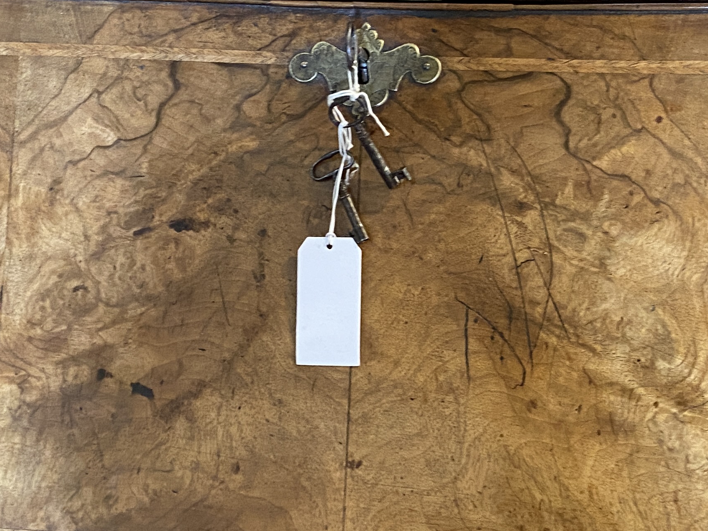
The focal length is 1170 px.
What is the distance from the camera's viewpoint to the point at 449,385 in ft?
3.02

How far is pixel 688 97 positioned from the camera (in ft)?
2.98

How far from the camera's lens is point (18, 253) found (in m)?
0.99

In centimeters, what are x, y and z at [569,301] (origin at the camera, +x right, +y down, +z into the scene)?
(17, 3, 91)

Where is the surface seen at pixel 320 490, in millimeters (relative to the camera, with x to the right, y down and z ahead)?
(-25, 177, 930)

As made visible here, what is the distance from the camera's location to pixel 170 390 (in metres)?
0.96

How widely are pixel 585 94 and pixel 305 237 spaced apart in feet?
0.83

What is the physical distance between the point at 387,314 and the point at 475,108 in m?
0.18

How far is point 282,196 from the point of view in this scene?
96 centimetres

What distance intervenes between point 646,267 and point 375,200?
22cm

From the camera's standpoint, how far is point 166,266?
38.3 inches

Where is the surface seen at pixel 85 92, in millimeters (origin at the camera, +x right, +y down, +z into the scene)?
(-223, -145, 995)

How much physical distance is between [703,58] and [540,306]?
236 mm

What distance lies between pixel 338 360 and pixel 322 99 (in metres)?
0.21

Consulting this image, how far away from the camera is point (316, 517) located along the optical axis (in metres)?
0.93

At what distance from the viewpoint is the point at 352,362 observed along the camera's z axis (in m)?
0.94

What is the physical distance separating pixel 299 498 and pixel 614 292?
0.30 m

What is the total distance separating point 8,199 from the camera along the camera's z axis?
3.28 feet
